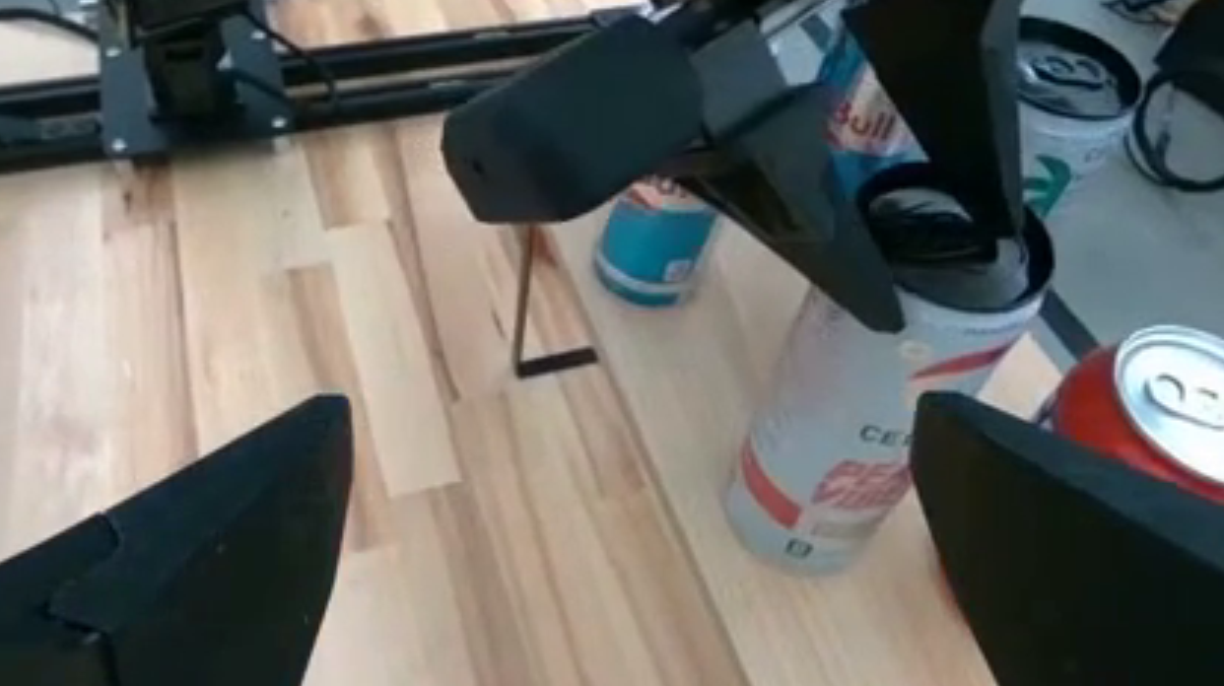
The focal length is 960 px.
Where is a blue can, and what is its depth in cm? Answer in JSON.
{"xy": [657, 232], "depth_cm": 39.0}
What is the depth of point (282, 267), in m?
0.614
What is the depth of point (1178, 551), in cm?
6.8
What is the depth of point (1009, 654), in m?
0.089
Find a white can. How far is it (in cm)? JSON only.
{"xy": [1077, 84], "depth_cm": 30.8}
